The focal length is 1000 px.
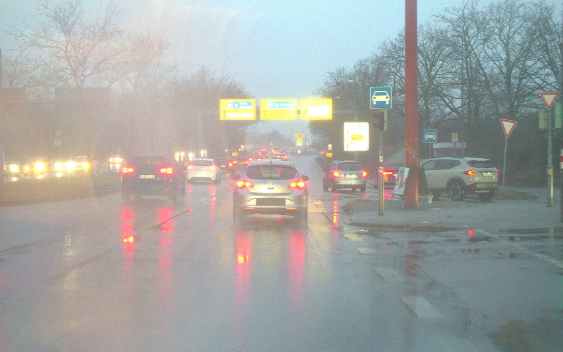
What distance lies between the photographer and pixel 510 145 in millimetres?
39745

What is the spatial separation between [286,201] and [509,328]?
46.6 feet

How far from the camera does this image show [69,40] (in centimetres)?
5905

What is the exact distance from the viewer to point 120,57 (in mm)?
59416

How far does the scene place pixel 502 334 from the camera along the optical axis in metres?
8.76

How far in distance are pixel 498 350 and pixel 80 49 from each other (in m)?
49.4

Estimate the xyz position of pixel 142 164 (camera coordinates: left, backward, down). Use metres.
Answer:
(4.42, -32.32, -0.24)

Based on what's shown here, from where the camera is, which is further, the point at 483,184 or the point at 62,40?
the point at 62,40

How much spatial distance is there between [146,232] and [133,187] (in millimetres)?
1561

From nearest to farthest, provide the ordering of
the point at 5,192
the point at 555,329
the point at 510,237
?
1. the point at 555,329
2. the point at 5,192
3. the point at 510,237

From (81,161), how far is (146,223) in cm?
4638

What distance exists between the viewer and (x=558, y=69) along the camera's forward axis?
100 feet

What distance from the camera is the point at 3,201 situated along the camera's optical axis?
28.9 m

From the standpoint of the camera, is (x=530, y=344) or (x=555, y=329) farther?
(x=555, y=329)

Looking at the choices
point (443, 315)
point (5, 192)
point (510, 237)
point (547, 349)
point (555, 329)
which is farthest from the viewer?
point (510, 237)

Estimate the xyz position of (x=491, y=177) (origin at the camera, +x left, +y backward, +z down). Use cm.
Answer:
(-761, -3603, 19)

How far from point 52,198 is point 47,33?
1130 inches

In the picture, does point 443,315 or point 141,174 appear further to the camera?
point 141,174

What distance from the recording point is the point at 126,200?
3192 centimetres

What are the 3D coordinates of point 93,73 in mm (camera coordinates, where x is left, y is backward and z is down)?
(10970, -59369, -5830)

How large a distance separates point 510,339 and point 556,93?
2337 centimetres

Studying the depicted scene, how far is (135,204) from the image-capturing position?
32.4 meters

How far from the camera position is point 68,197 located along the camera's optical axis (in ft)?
109
